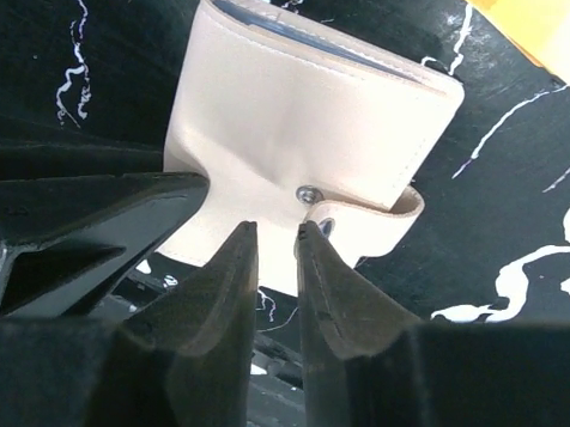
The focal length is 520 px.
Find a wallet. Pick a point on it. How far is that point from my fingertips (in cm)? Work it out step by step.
Where the fingertips would meet: at (275, 231), depth ≈ 14.9 cm
Wallet: at (311, 116), depth ≈ 15.1 cm
Ahead = object depth - fingertip depth = 15.1 - 14.9 = 0.2 cm
Right of the fingertips ≈ 1.0 cm
Down from the fingertips ≈ -3.3 cm
Distance = √(ahead² + right² + down²) = √(0.2² + 1.0² + (-3.3)²) = 3.5 cm
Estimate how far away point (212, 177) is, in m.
0.17
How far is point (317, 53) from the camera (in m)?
0.14
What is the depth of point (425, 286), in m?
0.21
